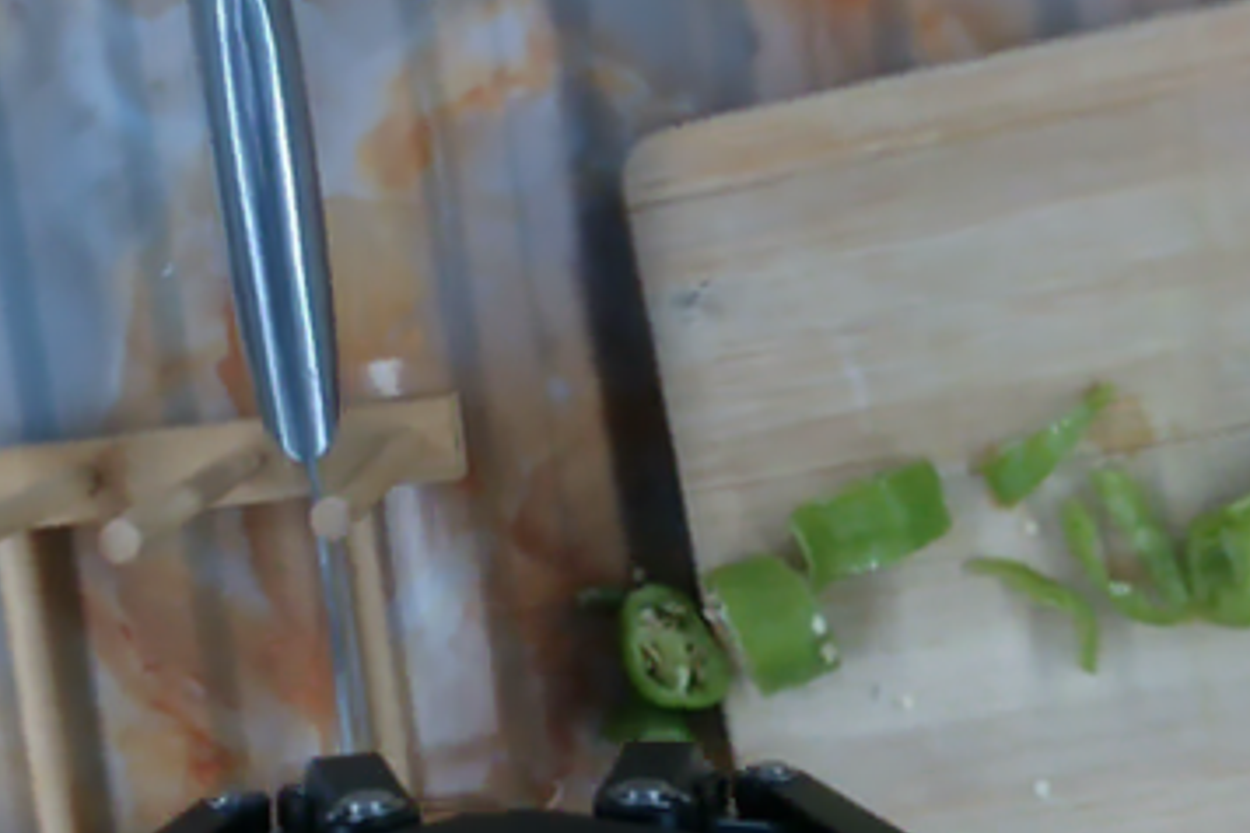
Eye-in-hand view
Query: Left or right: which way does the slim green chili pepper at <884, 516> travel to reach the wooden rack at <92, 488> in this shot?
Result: Left.
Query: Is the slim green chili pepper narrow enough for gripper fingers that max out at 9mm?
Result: No.
